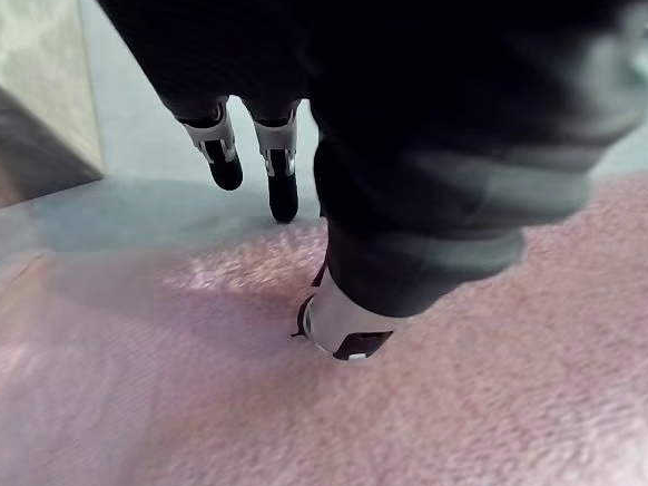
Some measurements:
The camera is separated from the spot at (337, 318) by 9 centimeters.
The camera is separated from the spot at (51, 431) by 13 centimeters.
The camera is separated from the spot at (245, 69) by 8 centimeters.
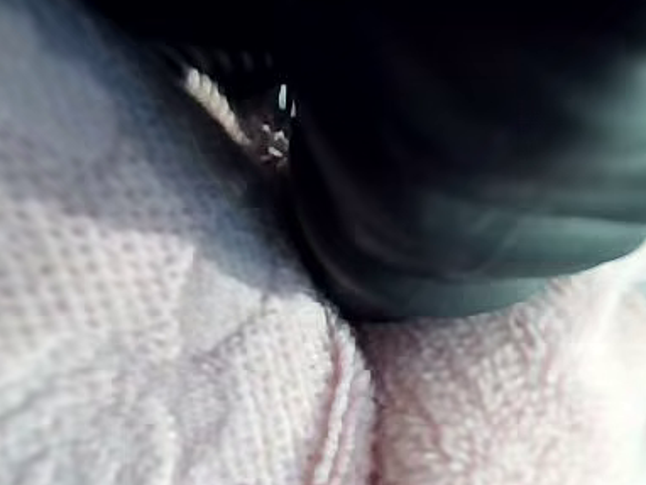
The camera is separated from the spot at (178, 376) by 6 centimeters.
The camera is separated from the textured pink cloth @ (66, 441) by 6 centimeters.
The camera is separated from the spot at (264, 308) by 7 centimeters.
